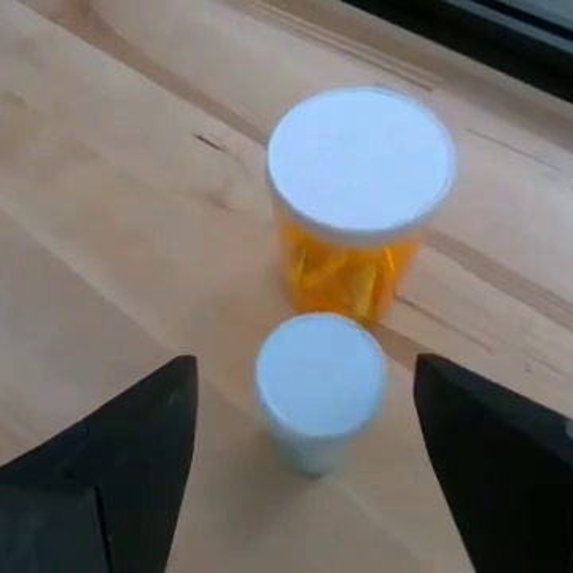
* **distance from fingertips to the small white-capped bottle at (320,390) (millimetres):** 6
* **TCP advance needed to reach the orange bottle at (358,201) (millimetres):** 21
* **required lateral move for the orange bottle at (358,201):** right
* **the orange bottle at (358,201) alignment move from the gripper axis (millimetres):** 10 right, then 33 up
